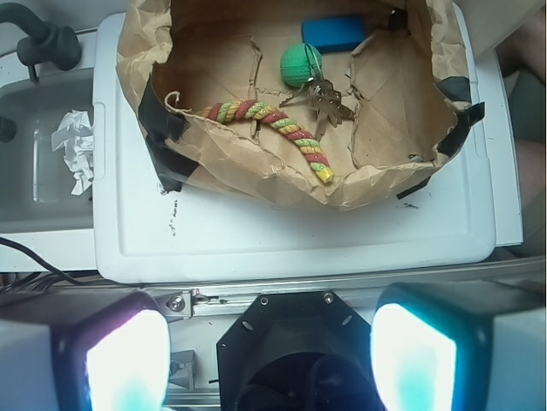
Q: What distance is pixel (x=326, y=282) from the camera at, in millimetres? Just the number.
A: 275
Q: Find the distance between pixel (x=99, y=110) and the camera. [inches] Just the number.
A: 11.4
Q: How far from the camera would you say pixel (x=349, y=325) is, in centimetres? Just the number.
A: 23.5
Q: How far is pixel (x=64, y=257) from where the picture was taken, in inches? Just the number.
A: 11.6
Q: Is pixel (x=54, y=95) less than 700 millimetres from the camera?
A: yes
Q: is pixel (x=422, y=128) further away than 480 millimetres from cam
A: no
